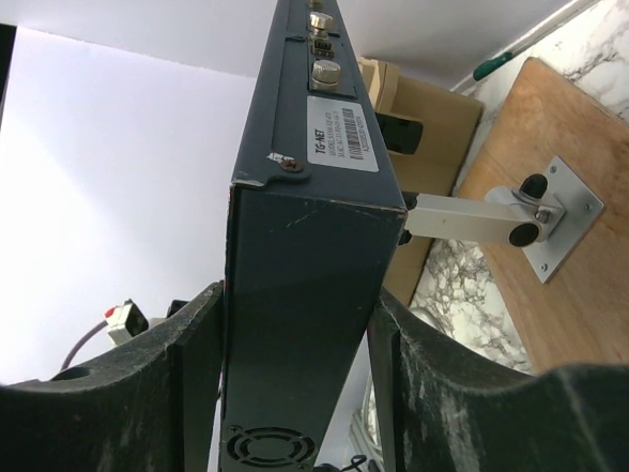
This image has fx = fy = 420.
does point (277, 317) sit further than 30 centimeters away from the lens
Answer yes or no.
No
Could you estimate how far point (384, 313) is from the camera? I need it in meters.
Roughly 0.110 meters from the viewpoint.
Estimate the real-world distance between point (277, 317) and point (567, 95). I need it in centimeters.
Estimated: 46.8 centimeters.
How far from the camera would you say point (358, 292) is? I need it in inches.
Depth: 4.7 inches.
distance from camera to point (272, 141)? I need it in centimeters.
Roughly 11.5 centimeters from the viewpoint.
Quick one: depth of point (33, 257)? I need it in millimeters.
I'd estimate 931 millimeters.
